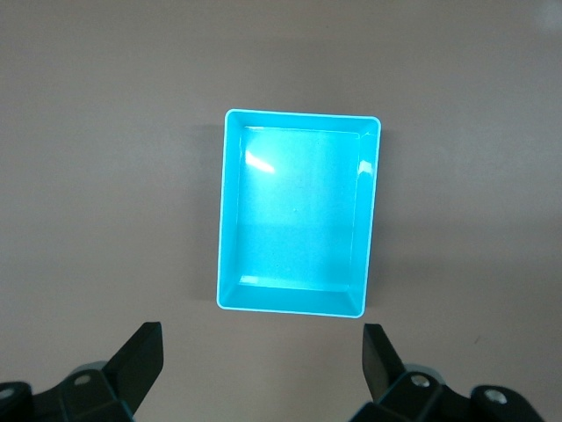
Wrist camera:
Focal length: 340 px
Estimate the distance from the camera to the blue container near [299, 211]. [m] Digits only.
0.635
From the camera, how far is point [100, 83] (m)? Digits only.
0.619
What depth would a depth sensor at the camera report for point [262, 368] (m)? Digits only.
0.668
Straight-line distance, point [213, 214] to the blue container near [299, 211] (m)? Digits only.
0.160
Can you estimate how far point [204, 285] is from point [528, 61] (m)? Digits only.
0.718
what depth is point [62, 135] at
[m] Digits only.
0.630
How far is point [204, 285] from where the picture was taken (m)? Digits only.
0.653
